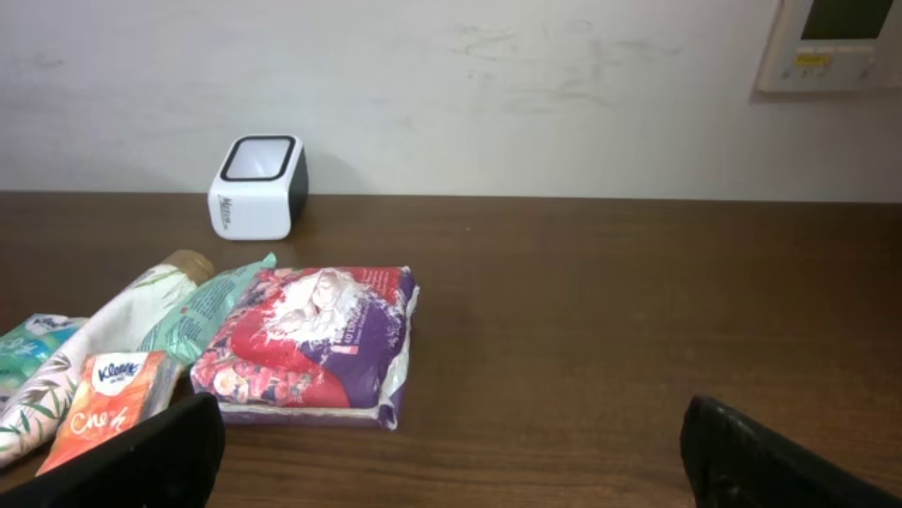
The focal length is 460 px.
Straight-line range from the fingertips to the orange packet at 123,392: 10.2 inches.
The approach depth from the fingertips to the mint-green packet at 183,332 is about 7.2 inches.
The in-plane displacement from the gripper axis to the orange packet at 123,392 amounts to 7.5 inches to the left and 4.5 inches down.
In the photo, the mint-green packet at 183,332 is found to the left of the gripper.
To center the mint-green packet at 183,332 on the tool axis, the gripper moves 7.0 inches to the left and 4.1 inches down.
